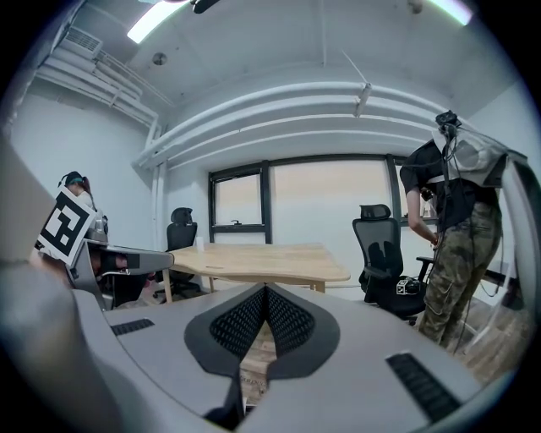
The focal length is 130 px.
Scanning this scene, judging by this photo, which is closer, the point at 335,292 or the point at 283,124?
the point at 283,124

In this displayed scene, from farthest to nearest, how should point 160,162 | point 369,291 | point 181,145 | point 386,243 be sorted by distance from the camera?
point 160,162 > point 181,145 > point 386,243 > point 369,291

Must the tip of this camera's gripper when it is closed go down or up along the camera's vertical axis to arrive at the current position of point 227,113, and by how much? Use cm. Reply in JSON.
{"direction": "up", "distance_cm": 98.1}

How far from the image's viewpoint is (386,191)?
123.5 cm

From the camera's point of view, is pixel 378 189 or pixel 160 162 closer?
pixel 378 189

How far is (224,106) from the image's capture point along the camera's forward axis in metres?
0.857

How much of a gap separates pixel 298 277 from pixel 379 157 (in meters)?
1.779

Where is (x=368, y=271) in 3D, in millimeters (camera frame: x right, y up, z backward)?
(633, -344, -657)

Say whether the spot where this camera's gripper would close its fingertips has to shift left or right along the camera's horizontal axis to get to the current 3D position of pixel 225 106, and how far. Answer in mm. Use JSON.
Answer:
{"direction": "left", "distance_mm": 364}

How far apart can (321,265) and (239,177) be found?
1506 millimetres

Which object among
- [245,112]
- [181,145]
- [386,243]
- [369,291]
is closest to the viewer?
[369,291]

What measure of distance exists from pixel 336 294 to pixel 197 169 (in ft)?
7.701

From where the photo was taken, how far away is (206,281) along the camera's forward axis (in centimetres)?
154.5

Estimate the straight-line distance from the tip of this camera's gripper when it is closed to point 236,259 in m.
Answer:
0.756

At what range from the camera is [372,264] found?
2.773 feet

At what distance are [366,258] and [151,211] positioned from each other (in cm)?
270.8

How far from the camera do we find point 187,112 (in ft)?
4.866

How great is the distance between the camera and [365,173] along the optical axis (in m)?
1.307

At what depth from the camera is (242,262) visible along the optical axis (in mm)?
733

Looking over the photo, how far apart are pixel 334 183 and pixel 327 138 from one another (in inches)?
20.95

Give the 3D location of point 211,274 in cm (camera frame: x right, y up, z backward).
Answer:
(-28.8, -28.6, -58.4)

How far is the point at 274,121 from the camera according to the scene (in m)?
1.093

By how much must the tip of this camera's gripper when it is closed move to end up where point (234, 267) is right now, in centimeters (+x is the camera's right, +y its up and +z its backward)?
(-17.7, -21.5, -54.3)

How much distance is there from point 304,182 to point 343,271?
122.0 centimetres

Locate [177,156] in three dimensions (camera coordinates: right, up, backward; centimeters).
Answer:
(-128.8, 88.0, -148.2)

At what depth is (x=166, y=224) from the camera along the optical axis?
1665 mm
